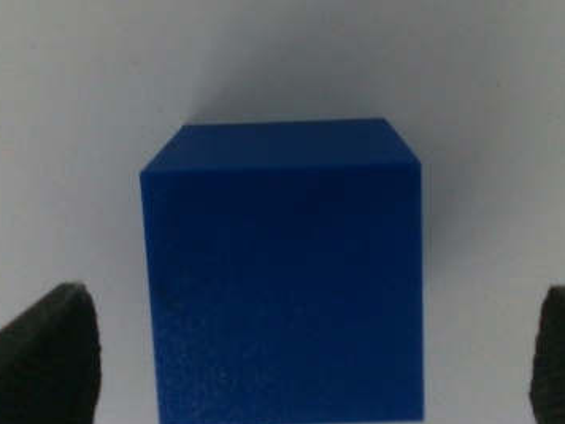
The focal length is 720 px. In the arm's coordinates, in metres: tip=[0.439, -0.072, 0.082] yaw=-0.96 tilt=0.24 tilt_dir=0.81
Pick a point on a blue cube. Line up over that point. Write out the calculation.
Blue cube: at (281, 273)
Going straight down, the gripper lands at: (320, 301)
Offset right in the picture ≈ -0.007 m
Offset up in the picture ≈ 0.005 m
Picture right, in the arm's axes = (cos(yaw), sin(yaw)) = (cos(-0.96), sin(-0.96)) = (0.574, -0.819)
Picture up, in the arm's axes = (-sin(yaw), cos(yaw)) = (0.819, 0.574)
Move = offset right × picture right + offset up × picture up = -0.007 × (0.574, -0.819) + 0.005 × (0.819, 0.574) = (0.000, 0.009) m
Goal = tip + move = (0.439, -0.072) + (0.000, 0.009) = (0.439, -0.063) m
Distance to move = √(0.000² + 0.009²) = 0.009 m
Lined up before the move (within 0.02 m)? 0.009 < 0.02, so yes
